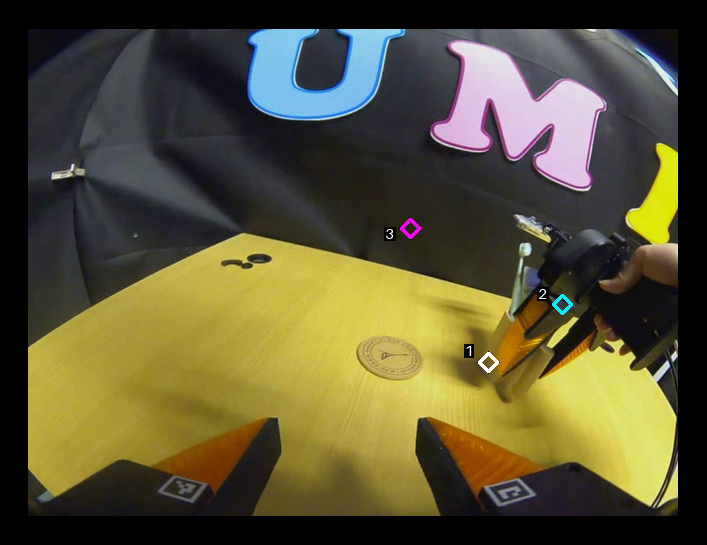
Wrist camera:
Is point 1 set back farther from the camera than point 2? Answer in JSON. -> {"answer": true}
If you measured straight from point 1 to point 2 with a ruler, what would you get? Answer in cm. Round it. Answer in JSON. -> {"answer_cm": 17}
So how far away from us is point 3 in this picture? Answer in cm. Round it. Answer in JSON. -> {"answer_cm": 61}
